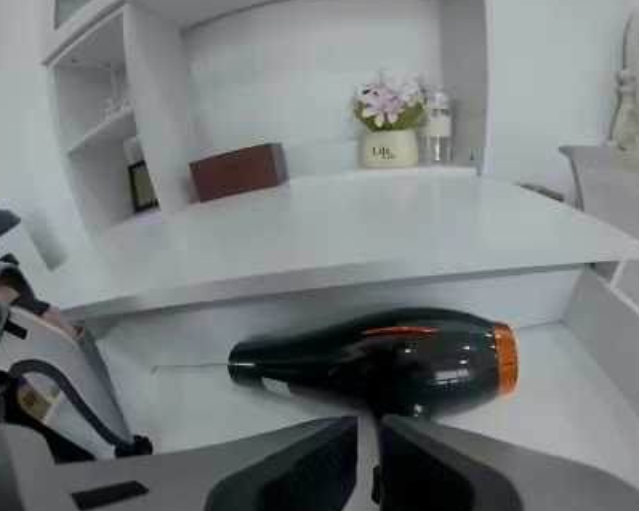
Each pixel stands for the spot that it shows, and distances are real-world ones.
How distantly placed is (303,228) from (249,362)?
136 millimetres

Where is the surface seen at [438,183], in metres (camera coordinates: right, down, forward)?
(0.195, -0.129, 0.379)

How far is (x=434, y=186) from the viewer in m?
0.357

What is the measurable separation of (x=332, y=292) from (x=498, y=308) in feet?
0.581

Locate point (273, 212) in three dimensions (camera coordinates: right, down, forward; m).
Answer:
(-0.064, -0.059, 0.340)

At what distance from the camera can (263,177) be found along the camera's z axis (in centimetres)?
56.5

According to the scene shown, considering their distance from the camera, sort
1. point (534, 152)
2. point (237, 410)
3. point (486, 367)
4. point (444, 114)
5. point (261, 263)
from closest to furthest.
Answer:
point (486, 367)
point (261, 263)
point (237, 410)
point (444, 114)
point (534, 152)

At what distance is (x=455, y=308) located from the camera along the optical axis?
0.208 meters

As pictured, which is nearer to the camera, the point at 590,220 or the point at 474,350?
the point at 474,350

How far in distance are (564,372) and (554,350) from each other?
3.4 cm

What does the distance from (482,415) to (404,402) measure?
0.087 metres

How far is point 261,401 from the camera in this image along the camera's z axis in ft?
0.685

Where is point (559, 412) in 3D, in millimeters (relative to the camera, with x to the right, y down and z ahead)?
(206, 131, 117)

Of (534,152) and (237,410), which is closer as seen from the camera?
(237,410)

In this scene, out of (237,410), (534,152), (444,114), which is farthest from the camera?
(534,152)

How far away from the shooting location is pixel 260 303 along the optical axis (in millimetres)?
221

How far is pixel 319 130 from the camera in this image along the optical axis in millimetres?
671

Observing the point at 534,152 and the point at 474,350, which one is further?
the point at 534,152

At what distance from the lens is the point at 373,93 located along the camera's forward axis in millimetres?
438

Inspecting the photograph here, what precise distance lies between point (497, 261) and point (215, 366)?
30.4 centimetres

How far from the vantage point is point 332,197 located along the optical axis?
0.357 meters

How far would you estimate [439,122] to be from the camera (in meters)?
0.518

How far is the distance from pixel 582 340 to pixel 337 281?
295 mm
